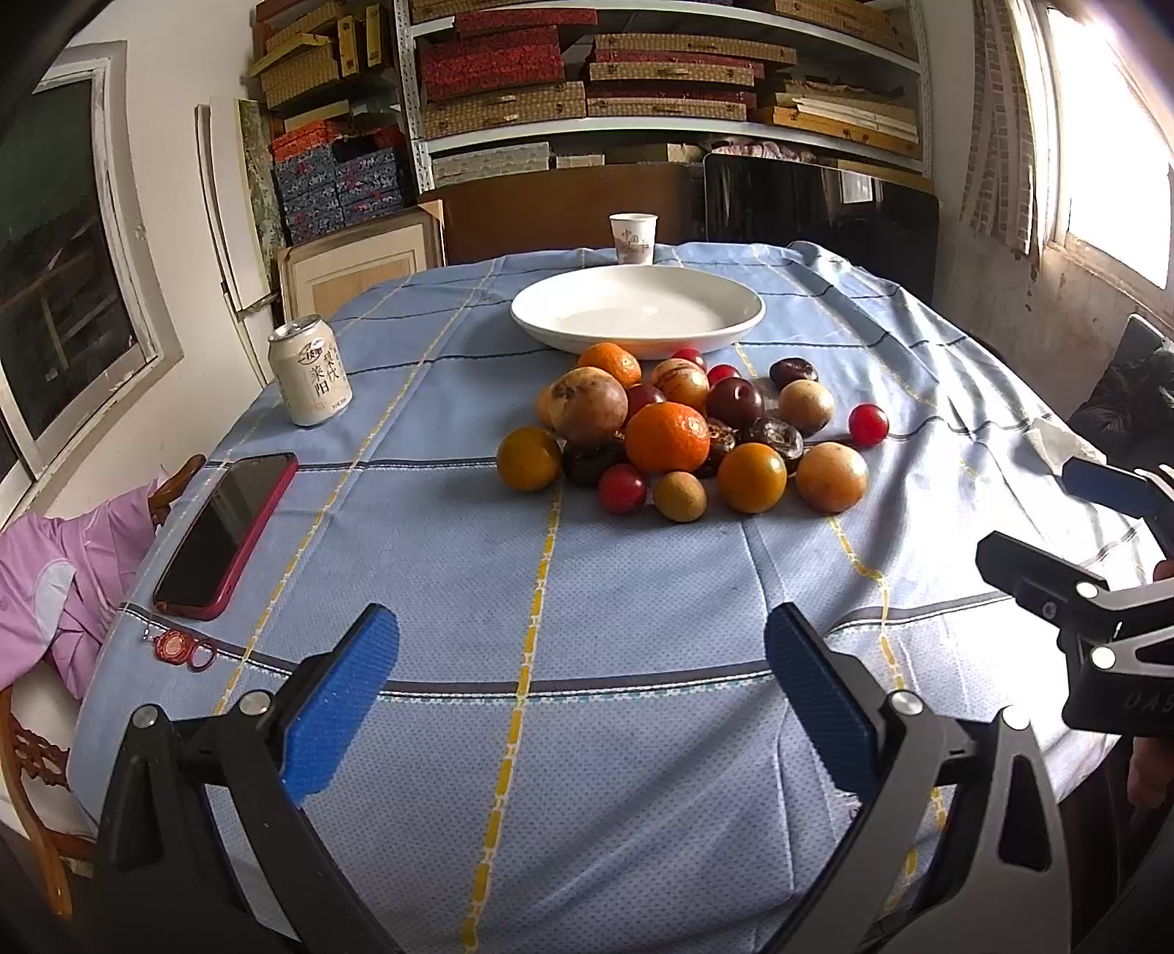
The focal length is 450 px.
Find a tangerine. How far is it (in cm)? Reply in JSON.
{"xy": [666, 435], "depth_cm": 23.0}
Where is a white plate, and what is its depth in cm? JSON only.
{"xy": [654, 310], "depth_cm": 47.6}
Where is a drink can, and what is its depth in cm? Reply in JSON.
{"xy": [303, 352], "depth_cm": 31.5}
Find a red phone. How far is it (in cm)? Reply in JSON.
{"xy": [197, 584], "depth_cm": 21.0}
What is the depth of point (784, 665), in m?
0.096
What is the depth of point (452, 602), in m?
0.206
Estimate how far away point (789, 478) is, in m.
0.253
